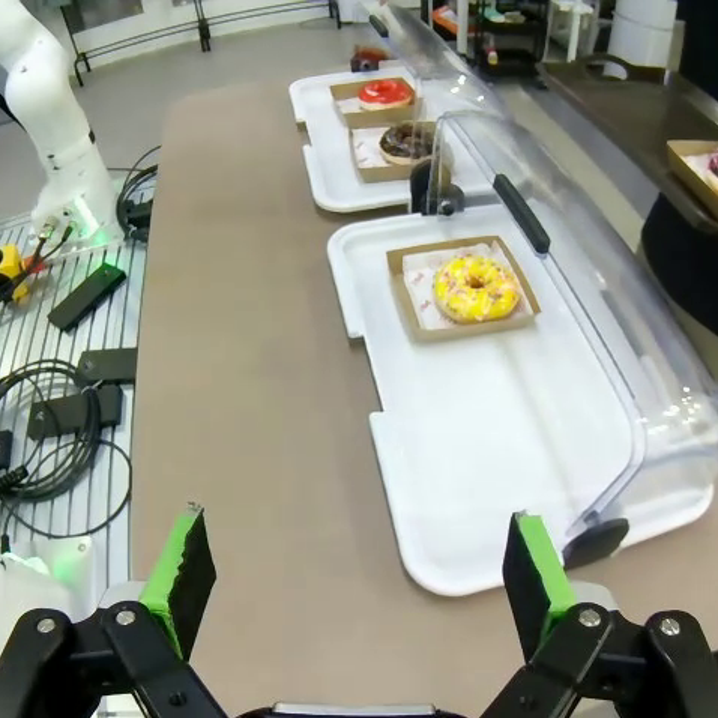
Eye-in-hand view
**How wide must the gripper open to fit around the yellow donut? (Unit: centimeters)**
9.3cm.

